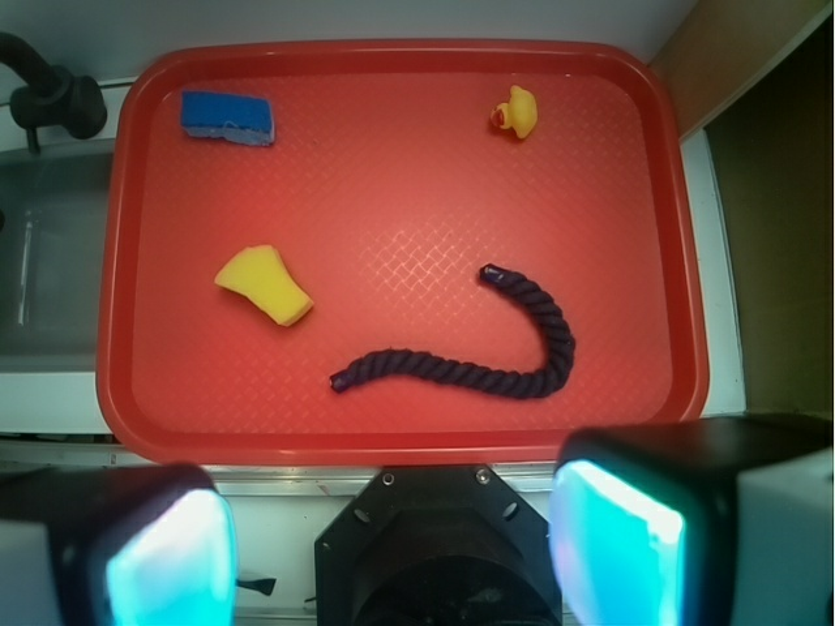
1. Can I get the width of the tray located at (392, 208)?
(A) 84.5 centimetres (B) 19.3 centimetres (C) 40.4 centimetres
C
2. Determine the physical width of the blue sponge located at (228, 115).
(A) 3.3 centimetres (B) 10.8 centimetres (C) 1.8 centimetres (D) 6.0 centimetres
A
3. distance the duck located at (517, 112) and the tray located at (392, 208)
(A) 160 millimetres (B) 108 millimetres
B
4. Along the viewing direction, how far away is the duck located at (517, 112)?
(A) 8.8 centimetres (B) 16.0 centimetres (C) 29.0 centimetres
C
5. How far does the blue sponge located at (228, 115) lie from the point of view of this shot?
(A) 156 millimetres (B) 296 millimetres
B
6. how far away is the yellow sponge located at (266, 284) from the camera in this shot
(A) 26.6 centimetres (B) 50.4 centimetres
A
